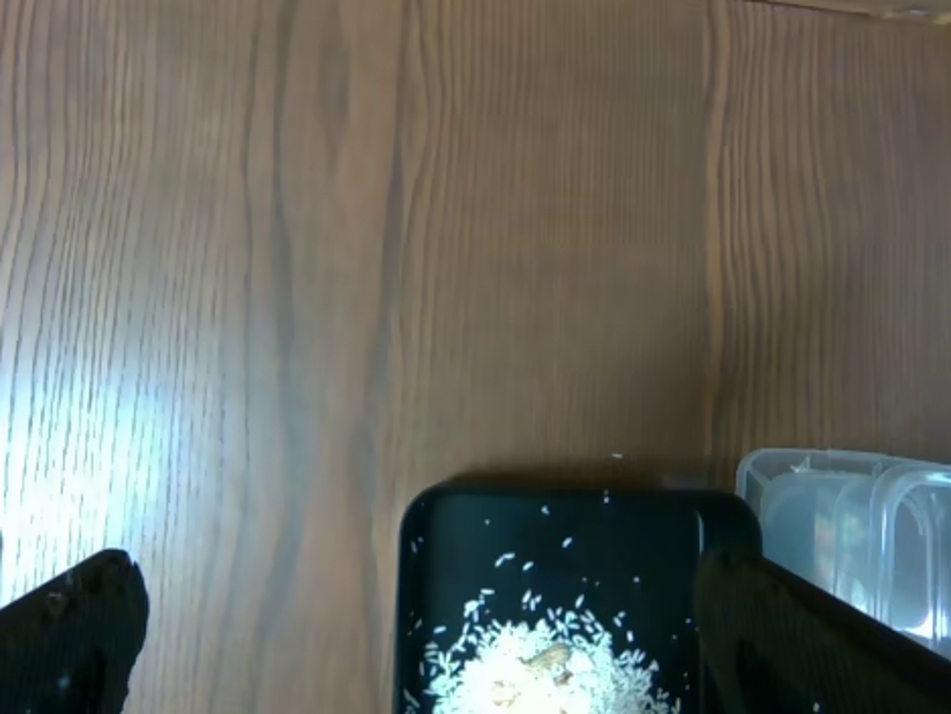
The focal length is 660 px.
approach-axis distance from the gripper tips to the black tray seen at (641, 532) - 8.6 inches.
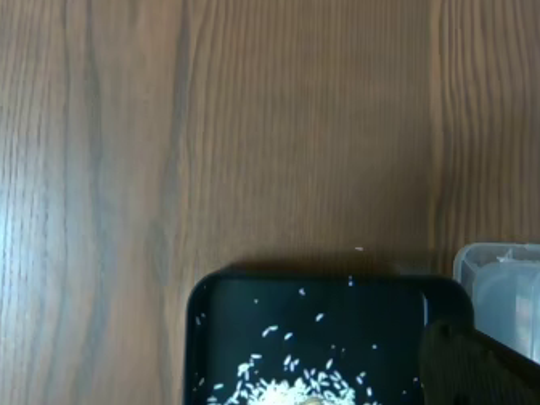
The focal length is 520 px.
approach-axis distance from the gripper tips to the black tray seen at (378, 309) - 8.6 inches.
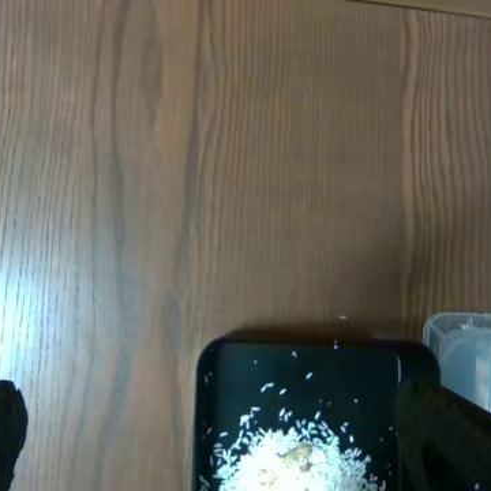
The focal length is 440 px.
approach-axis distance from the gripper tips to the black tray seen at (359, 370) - 8.5 inches.
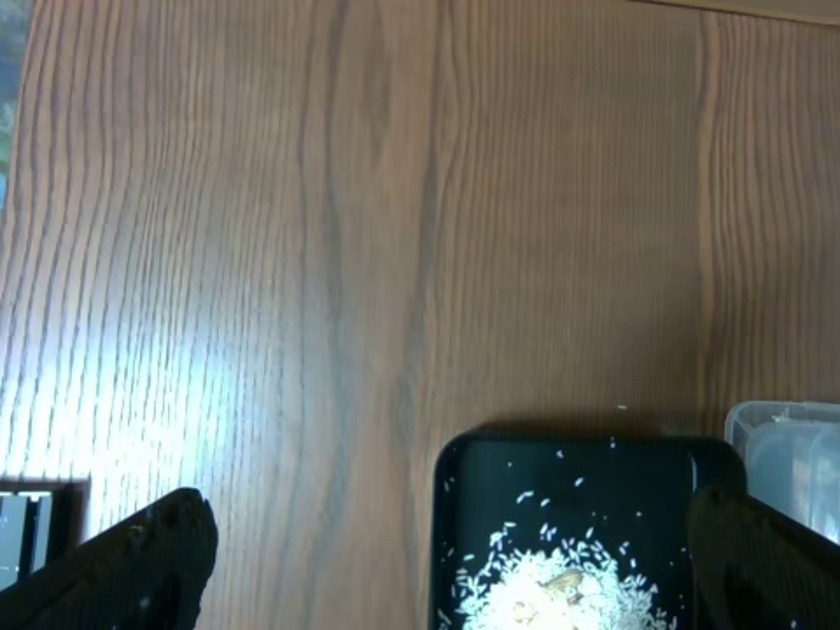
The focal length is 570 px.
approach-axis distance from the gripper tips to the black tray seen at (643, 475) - 8.5 inches.
